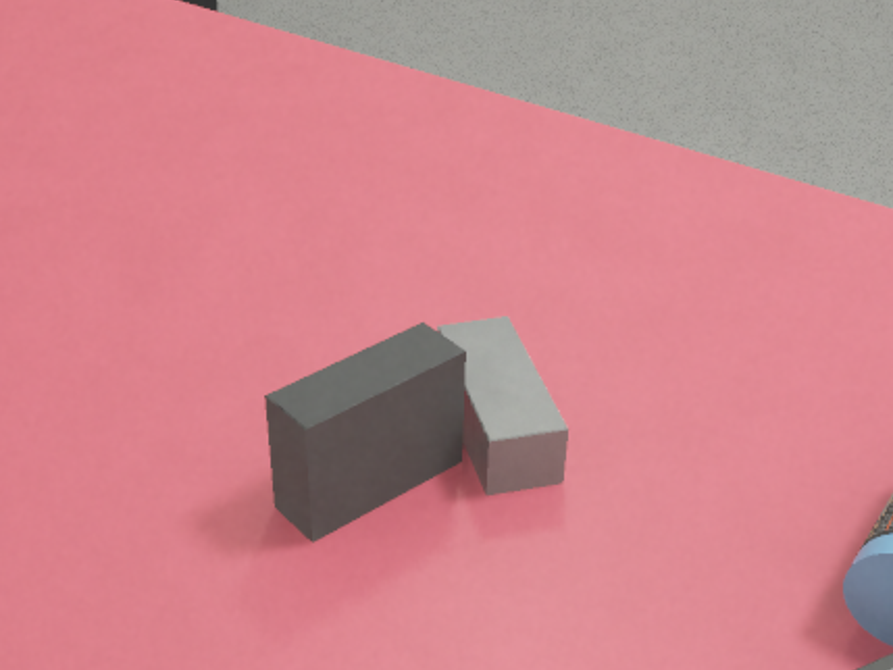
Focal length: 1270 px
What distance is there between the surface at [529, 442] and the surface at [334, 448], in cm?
around 10.4cm

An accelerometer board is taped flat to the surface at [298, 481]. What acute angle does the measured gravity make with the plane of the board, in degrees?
around 0°

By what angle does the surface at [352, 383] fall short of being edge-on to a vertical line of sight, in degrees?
around 90°

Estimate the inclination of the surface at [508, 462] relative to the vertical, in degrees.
around 0°

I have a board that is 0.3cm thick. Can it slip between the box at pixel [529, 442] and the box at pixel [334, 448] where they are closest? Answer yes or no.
yes

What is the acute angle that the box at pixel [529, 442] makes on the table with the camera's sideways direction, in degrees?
around 75°

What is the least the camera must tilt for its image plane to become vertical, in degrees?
around 35°

